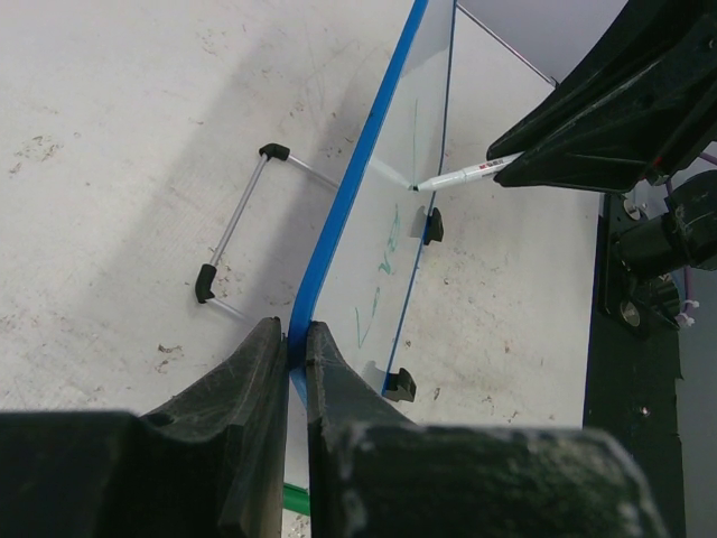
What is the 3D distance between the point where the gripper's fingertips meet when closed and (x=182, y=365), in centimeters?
17.8

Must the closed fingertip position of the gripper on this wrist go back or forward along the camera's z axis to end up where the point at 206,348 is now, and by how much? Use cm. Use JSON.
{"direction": "forward", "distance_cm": 15.9}

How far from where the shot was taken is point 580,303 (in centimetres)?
53.1

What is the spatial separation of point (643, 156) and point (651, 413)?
332 mm

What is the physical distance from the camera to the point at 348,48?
504 mm

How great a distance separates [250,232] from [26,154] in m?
0.156

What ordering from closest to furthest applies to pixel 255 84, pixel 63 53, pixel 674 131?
1. pixel 674 131
2. pixel 63 53
3. pixel 255 84

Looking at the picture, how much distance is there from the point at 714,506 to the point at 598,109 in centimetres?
44.9

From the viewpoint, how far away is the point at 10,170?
0.285 meters

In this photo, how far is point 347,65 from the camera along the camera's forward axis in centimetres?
49.2

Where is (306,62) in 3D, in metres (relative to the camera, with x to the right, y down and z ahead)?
(-0.051, -0.198, 0.463)

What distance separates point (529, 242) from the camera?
1.730ft

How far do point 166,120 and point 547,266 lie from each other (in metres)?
0.399

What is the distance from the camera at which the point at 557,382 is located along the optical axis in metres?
0.465

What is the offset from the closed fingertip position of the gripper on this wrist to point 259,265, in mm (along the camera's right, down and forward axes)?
(-54, -22, 203)

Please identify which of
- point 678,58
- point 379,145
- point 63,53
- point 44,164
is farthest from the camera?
point 63,53

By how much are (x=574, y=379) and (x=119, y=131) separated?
45.2 centimetres

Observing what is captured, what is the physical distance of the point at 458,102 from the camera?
22.28 inches

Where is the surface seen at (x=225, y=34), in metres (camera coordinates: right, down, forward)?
(-0.119, -0.210, 0.425)

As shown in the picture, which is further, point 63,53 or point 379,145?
point 63,53

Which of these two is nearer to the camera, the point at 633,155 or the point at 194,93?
the point at 633,155

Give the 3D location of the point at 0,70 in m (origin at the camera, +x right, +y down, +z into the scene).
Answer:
(-0.244, -0.136, 0.307)

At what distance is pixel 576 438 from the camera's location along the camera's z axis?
35mm

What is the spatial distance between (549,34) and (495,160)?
524 mm

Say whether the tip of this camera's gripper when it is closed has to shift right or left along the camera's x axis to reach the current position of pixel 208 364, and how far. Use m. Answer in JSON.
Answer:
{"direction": "left", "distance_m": 0.077}

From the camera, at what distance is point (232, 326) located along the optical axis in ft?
1.057

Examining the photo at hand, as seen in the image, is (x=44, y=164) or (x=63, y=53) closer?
(x=44, y=164)
